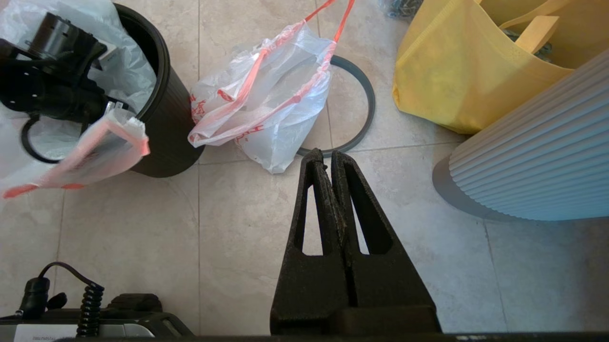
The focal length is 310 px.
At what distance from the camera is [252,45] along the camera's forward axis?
0.711 metres

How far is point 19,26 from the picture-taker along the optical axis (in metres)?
0.430

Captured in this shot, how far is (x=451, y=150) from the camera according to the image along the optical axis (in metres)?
0.680

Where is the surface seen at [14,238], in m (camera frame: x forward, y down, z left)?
(0.658, 0.144, 0.627)

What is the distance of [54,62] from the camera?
1.215 feet

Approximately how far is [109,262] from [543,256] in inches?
36.15

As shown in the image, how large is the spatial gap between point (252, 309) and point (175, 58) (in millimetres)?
601

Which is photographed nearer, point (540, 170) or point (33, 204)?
point (540, 170)

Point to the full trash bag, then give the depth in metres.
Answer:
[271,105], 0.549 metres

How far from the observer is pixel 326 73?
54.9 centimetres

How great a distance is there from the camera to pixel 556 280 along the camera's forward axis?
0.634m

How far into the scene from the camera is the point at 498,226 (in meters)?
0.659

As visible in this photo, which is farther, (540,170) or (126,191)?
(126,191)

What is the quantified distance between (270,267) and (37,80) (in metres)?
0.475

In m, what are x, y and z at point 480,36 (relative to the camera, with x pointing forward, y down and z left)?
(0.429, -0.192, -0.249)

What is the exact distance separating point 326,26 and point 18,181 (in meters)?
0.663

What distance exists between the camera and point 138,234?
25.64 inches

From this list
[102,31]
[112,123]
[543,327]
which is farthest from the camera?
[543,327]
